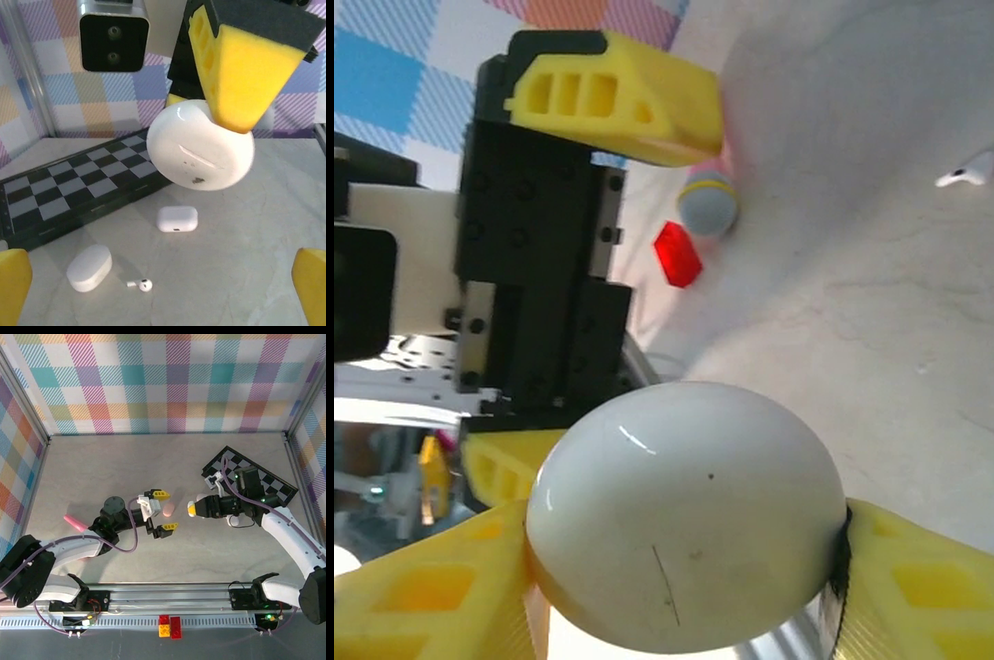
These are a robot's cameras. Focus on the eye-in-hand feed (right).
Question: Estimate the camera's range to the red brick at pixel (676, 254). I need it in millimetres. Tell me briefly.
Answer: 502 millimeters from the camera.

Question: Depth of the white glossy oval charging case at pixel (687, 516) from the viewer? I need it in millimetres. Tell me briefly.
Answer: 71 millimeters from the camera.

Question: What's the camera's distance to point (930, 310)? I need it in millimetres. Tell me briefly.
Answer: It's 296 millimeters away.

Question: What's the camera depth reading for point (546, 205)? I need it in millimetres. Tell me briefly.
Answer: 189 millimeters or so.

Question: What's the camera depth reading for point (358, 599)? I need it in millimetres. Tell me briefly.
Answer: About 63 millimeters.

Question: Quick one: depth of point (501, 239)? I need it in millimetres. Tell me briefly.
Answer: 184 millimeters.

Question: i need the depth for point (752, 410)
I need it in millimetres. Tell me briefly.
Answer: Close to 77 millimeters.

